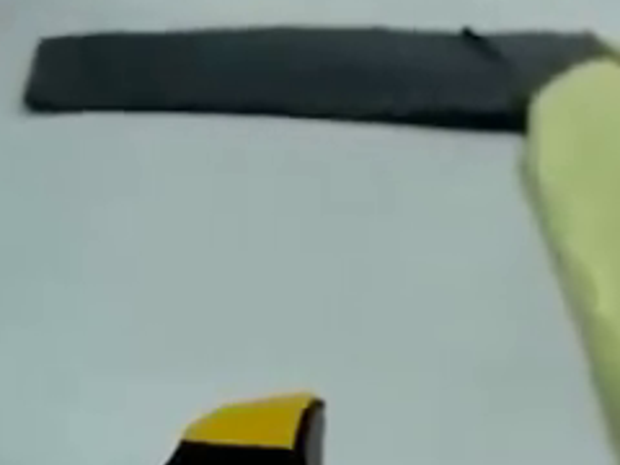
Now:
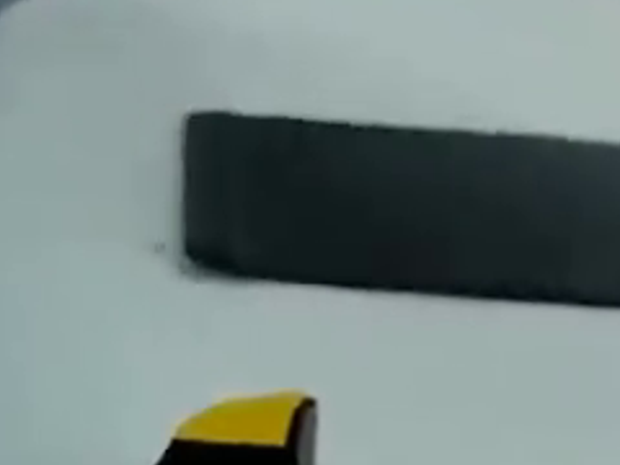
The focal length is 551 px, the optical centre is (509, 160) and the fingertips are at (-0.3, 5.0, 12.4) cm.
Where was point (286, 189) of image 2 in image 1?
[99, 69]
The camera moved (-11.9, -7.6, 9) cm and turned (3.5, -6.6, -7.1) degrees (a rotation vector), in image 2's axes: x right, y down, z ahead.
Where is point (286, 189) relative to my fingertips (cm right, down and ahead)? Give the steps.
In image 1: (99, 69)
Lens distortion: too large to triangulate
Depth by eye ~ 19.9 cm
Right of the camera ~ -8.5 cm
Down from the camera ~ 1.1 cm
Offset = (right, down, depth) - fingertips = (-8.5, 1.1, 19.9) - (-0.3, 5.0, 12.4) = (-8.2, -3.9, 7.5) cm
Between the fingers? no
